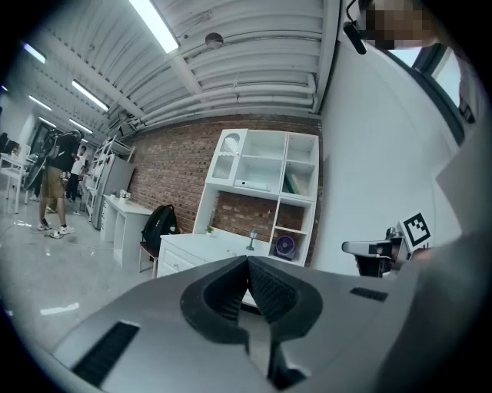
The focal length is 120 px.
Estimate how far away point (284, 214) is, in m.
1.188
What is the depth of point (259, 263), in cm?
9.0
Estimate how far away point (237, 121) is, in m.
1.634
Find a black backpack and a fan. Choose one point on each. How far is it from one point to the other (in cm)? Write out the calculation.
Black backpack: at (161, 222), depth ≈ 113.9 cm
Fan: at (284, 250), depth ≈ 84.5 cm
Offset across the image ≈ 126.6 cm
Depth offset = 113.9 - 84.5 = 29.4 cm
Total distance = sqrt(offset across the image^2 + depth offset^2) = sqrt(126.6^2 + 29.4^2) = 130.0 cm
